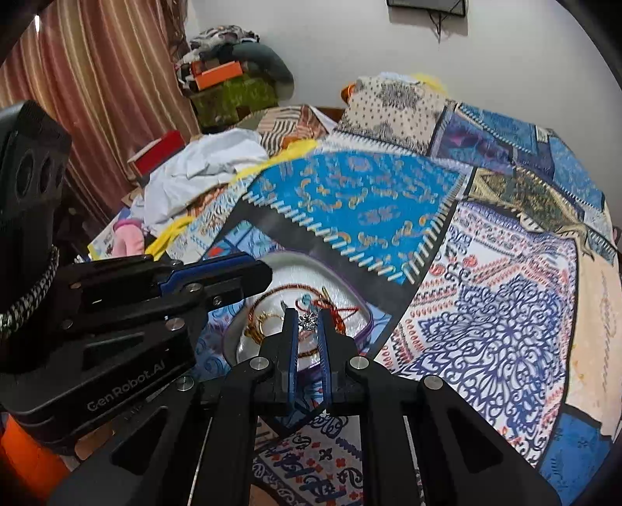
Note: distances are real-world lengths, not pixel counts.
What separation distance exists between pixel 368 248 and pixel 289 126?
0.820 m

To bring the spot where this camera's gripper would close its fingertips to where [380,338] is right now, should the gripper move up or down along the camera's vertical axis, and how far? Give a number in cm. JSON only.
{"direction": "down", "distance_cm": 2.3}

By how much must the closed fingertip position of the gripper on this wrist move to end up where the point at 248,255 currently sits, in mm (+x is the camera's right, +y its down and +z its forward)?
(-34, -38, 13)

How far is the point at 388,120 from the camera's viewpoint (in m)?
0.429

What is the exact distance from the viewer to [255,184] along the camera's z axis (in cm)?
28.7

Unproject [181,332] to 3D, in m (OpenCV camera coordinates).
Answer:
(-0.040, 0.025, 0.070)

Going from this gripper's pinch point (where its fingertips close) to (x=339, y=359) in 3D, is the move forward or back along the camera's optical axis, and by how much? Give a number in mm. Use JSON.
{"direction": "back", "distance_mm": 45}

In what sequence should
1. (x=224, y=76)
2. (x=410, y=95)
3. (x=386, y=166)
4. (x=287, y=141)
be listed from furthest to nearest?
(x=224, y=76) > (x=287, y=141) > (x=410, y=95) > (x=386, y=166)

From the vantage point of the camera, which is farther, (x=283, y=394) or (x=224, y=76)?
(x=224, y=76)

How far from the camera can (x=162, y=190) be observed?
0.612 metres

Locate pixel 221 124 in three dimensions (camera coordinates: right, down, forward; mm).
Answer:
(-536, -876, 1349)

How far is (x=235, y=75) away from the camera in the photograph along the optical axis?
1.060 meters

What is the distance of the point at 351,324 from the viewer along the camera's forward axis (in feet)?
0.489

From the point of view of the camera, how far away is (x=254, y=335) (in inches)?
6.10

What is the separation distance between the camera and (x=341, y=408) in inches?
2.61

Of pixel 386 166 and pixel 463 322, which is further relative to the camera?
pixel 386 166

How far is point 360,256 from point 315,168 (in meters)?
0.126

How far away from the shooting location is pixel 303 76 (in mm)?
1256

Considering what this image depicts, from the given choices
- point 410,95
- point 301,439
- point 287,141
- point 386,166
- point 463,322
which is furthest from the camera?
point 287,141

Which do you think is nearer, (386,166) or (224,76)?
(386,166)

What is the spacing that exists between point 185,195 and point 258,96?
1.134 m

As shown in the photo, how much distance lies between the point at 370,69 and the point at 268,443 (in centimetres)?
154.2

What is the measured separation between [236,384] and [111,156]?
1.709 meters

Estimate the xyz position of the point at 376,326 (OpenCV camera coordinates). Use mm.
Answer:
(56, 52, 170)

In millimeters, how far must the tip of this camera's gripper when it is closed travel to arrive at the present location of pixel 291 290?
48

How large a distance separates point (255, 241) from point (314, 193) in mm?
81

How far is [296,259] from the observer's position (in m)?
0.188
